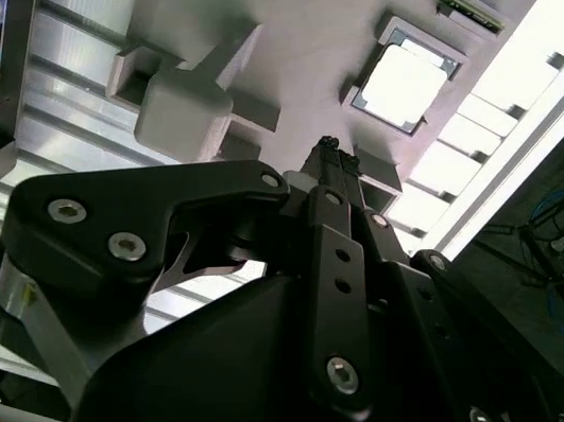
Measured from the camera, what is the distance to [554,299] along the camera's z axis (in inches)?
57.96

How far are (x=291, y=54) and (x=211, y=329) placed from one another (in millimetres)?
233

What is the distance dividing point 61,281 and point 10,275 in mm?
13

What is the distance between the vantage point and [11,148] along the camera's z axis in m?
0.31

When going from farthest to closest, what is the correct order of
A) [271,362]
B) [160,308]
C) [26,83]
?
1. [160,308]
2. [26,83]
3. [271,362]

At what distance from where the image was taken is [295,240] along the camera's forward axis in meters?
0.11

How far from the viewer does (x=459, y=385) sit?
7.0 centimetres

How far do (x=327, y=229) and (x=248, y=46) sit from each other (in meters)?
0.18

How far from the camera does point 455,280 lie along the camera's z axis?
112mm

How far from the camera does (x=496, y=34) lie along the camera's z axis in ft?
0.75

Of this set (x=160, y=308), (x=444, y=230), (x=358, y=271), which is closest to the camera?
(x=358, y=271)

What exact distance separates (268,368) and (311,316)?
0.01 m

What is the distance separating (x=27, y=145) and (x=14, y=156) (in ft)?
0.05

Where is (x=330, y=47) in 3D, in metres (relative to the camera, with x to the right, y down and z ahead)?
(0.031, -0.105, 0.264)

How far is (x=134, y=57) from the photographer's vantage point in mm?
258

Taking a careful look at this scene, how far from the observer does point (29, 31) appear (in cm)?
26.2

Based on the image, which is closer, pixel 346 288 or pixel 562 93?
pixel 346 288

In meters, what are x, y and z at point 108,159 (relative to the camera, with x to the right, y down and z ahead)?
(-0.134, -0.040, 0.330)

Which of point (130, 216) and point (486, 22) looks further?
point (486, 22)

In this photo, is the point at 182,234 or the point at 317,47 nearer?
the point at 182,234

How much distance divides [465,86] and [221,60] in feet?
0.57

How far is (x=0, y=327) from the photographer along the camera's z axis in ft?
0.28

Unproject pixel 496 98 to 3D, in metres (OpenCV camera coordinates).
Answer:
(0.148, -0.078, 0.280)
